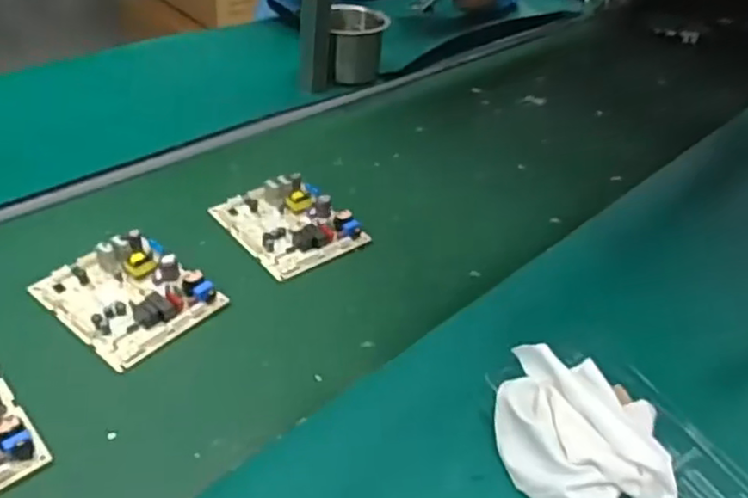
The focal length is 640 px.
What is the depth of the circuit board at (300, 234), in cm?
70.3
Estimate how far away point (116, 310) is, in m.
0.581
